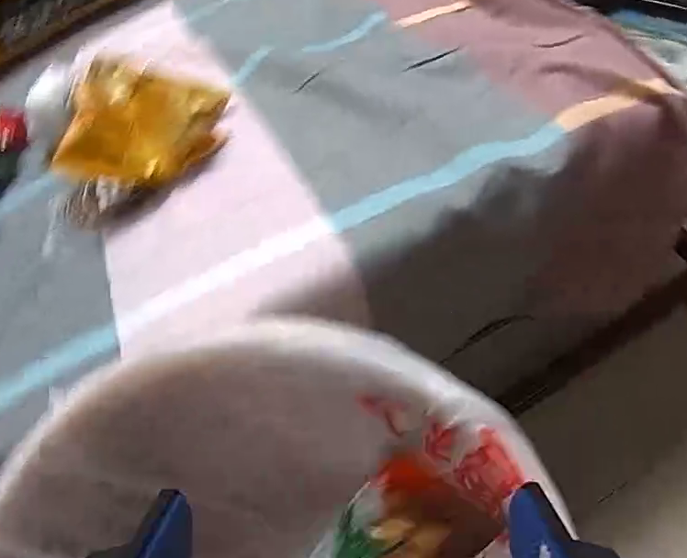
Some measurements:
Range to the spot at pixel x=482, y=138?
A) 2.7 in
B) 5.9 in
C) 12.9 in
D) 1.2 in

C

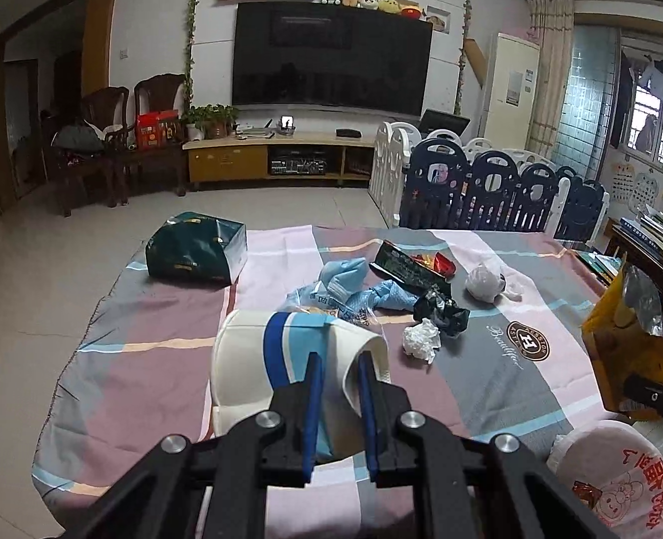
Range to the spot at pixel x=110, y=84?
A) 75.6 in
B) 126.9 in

A

